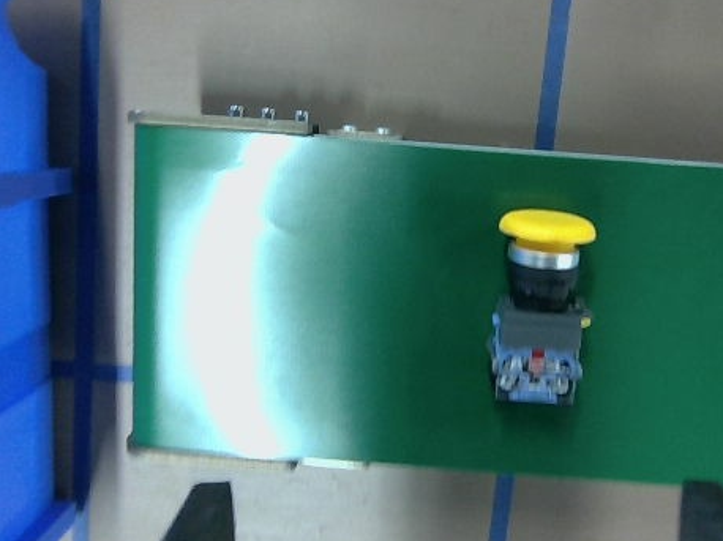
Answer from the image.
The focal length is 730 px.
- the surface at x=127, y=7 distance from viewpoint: 382 mm
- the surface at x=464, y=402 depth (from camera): 338 mm
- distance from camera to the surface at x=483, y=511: 422 mm
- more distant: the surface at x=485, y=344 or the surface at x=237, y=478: the surface at x=237, y=478
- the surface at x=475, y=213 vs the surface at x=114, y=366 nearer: the surface at x=475, y=213
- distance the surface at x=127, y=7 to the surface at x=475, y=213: 215 mm
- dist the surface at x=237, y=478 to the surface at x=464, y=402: 160 mm
